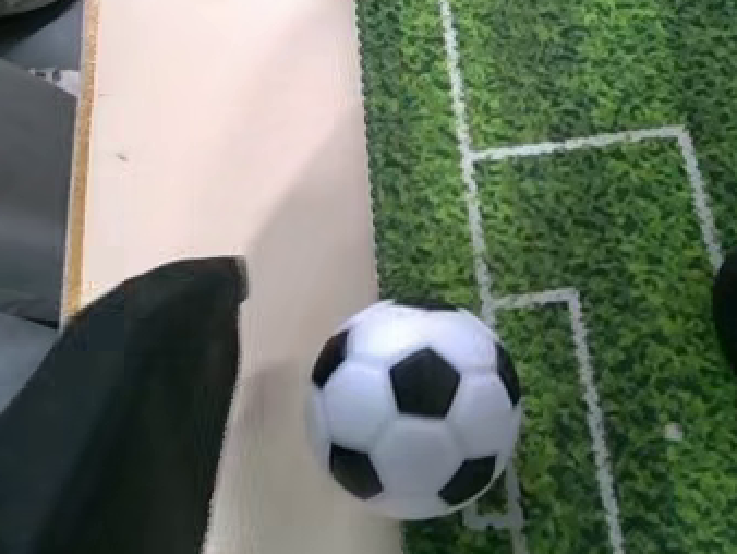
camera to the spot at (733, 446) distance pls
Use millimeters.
Somewhere near 99 mm.
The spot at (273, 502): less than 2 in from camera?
Nope.
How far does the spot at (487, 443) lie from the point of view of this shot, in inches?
Looks like 3.5 in.
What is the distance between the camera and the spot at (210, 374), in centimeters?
It's 8.8 cm away.
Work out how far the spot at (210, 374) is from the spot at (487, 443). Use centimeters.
Looks like 2.9 cm.
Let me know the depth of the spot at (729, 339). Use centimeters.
I'd estimate 10.0 cm.
